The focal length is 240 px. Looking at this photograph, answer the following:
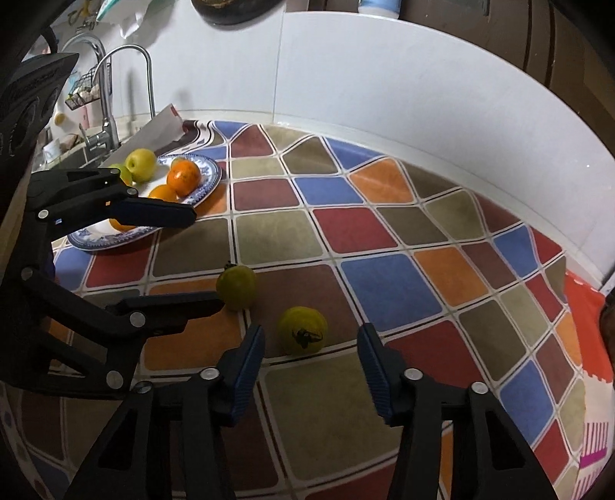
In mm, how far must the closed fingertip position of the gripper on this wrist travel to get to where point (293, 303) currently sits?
35

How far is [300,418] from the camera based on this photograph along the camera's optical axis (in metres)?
0.108

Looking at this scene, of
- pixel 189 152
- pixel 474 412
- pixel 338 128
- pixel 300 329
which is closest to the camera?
pixel 474 412

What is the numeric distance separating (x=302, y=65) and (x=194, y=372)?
384mm

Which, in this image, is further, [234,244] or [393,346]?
[234,244]

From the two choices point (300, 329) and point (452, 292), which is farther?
point (452, 292)

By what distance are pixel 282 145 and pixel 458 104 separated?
26.2 centimetres

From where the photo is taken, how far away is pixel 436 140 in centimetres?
25.7

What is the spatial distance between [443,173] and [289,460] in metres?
0.346

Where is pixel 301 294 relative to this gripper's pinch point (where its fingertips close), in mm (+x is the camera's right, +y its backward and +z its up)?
(-7, -37, 16)

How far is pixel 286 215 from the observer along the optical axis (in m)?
0.228

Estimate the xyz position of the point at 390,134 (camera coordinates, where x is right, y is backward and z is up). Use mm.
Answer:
(112, -283, 181)

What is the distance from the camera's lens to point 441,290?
0.599 feet

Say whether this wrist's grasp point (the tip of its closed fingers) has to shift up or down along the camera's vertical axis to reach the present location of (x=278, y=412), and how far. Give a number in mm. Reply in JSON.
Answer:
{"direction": "down", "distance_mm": 43}

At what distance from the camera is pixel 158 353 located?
0.392 ft

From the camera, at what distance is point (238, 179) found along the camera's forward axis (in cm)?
27.2

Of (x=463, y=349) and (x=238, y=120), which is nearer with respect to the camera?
(x=463, y=349)

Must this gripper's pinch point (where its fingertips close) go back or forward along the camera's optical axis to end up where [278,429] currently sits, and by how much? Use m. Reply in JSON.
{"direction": "back", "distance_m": 0.026}

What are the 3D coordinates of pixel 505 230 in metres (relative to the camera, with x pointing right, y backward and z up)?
(0.265, -0.239, 0.046)

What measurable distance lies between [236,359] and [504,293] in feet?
0.845

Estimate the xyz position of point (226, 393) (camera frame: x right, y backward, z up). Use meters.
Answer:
(-0.028, -0.068, -0.043)

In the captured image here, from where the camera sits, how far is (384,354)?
0.282ft

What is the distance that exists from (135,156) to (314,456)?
0.362 meters

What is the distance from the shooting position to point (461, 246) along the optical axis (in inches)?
9.12

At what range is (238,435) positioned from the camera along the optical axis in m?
0.097

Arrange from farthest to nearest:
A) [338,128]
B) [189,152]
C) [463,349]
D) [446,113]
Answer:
[189,152], [338,128], [446,113], [463,349]

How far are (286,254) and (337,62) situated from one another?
0.915 feet
